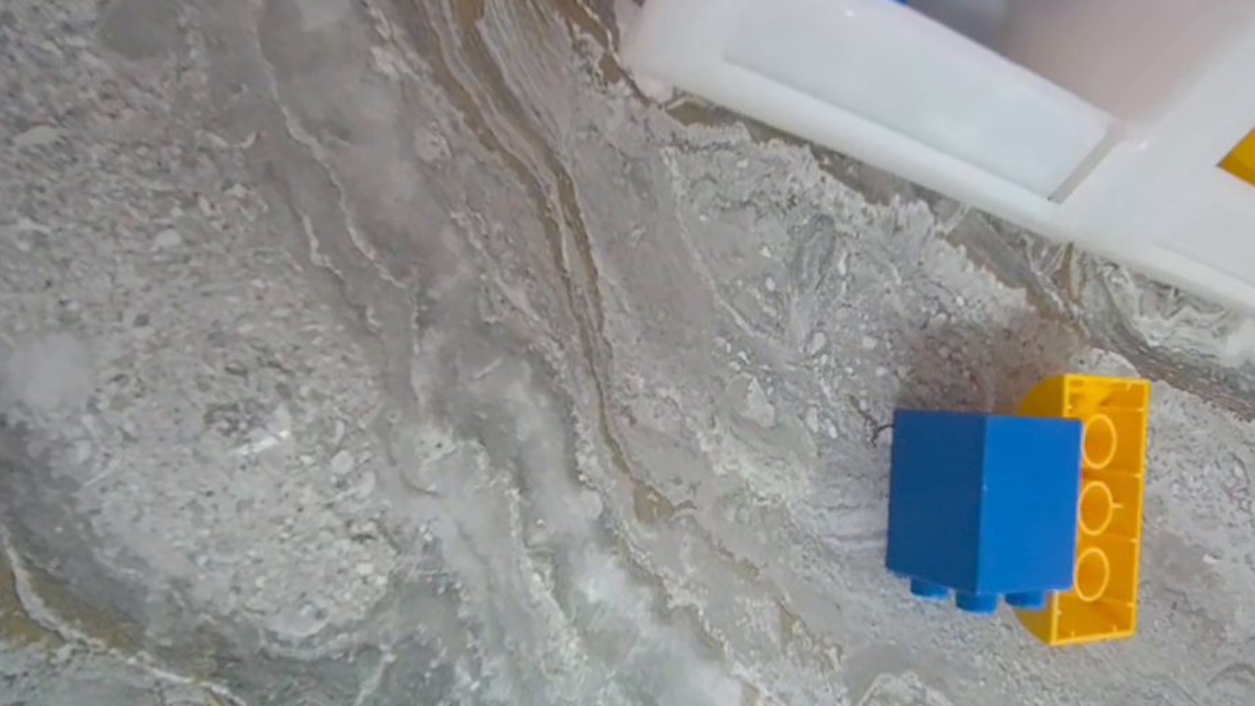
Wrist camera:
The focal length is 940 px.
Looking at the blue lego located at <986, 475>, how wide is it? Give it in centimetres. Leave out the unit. 4.4
